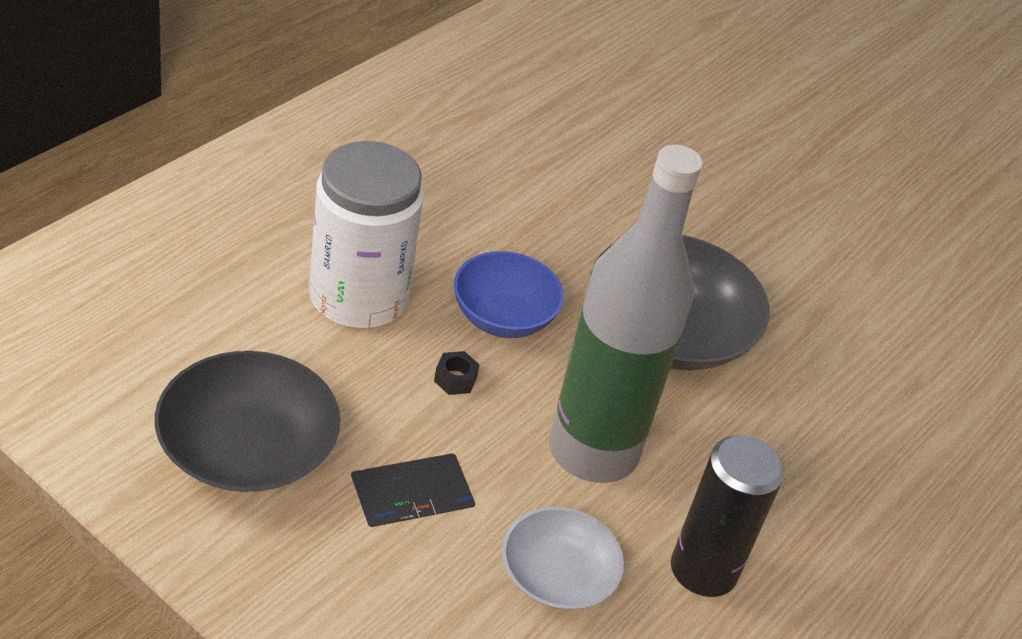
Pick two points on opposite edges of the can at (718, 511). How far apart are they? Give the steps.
True size ≈ 5.2 cm
Edges: (692, 500), (760, 531)
Apparent size = sqrt((760 - 692)^2 + (531 - 500)^2) = 75 px
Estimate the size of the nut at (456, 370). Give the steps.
True size ≈ 3.8 cm
Edges: (452, 394), (460, 351)
Apparent size = sqrt((460 - 452)^2 + (394 - 351)^2) = 44 px
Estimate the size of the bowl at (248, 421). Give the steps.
True size ≈ 13.9 cm
Edges: (155, 421), (339, 421)
Apparent size = 339 - 155 = 184 px
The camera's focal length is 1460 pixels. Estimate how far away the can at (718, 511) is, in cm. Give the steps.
Depth = focal length * true size / apparent size = 1460 * 5.2 / 75 = 101.2 cm
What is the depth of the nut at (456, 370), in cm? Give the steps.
Depth = focal length * true size / apparent size = 1460 * 3.8 / 44 = 126.1 cm
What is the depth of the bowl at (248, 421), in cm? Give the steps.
Depth = focal length * true size / apparent size = 1460 * 13.9 / 184 = 110.3 cm
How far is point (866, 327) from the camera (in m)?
1.338
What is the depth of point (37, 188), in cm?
258.0
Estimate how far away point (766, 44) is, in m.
1.647
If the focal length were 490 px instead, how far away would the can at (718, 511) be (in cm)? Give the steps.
Depth = focal length * true size / apparent size = 490 * 5.2 / 75 = 34.0 cm
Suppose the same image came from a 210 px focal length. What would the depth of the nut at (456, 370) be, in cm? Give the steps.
Depth = focal length * true size / apparent size = 210 * 3.8 / 44 = 18.1 cm
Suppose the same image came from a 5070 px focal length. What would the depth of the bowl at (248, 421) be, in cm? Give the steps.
Depth = focal length * true size / apparent size = 5070 * 13.9 / 184 = 383.0 cm
